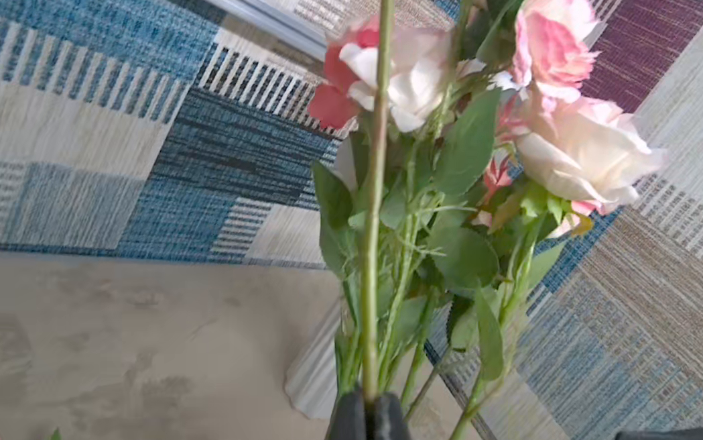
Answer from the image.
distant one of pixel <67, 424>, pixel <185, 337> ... Pixel <185, 337>
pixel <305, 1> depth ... 55.0 cm
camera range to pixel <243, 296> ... 72.1 cm
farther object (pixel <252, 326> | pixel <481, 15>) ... Pixel <252, 326>
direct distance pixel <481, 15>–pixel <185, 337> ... 53.8 cm
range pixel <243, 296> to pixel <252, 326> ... 5.4 cm
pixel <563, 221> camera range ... 24.6 cm
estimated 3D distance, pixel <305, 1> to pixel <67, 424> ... 49.0 cm
